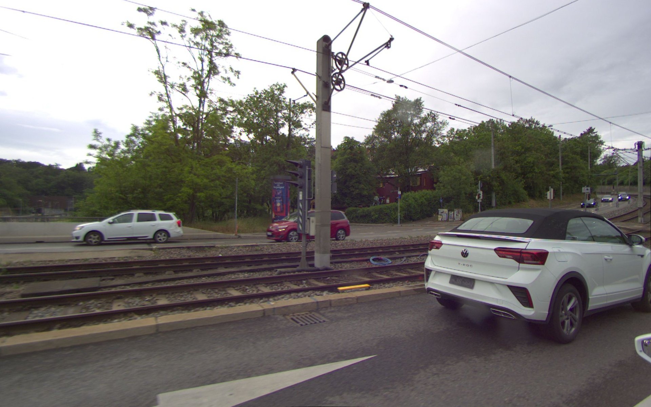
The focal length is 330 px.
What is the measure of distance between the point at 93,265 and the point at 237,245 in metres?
4.93

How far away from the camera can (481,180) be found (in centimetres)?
4383

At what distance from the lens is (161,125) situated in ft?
69.9

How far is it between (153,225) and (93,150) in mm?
8796

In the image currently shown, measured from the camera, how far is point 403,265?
382 cm

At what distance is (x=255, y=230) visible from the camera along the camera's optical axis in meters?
24.6

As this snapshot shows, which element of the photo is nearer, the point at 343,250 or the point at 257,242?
the point at 343,250

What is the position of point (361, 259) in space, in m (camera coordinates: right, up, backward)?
(1.09, -1.67, -10.83)

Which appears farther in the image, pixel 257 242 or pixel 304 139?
pixel 304 139

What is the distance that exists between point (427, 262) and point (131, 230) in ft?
50.3

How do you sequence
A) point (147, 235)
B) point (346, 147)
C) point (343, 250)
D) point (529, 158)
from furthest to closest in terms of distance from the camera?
point (529, 158)
point (346, 147)
point (147, 235)
point (343, 250)

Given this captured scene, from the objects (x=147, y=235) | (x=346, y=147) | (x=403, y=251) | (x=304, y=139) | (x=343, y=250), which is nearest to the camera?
(x=403, y=251)

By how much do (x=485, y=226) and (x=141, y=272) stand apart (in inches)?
313

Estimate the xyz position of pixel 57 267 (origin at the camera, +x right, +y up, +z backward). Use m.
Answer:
(-7.49, -1.63, -9.24)

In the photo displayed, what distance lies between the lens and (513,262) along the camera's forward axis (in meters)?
3.39

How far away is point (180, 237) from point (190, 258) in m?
5.89

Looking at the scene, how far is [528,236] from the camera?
3594 mm

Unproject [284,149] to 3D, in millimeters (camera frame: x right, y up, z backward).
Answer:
(-4208, 5269, -32628)

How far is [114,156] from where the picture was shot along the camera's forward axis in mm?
21732

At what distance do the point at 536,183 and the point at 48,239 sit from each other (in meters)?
63.0

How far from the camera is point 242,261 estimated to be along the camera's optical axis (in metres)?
9.70

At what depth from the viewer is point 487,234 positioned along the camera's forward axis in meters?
3.51

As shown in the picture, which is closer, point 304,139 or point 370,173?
point 304,139
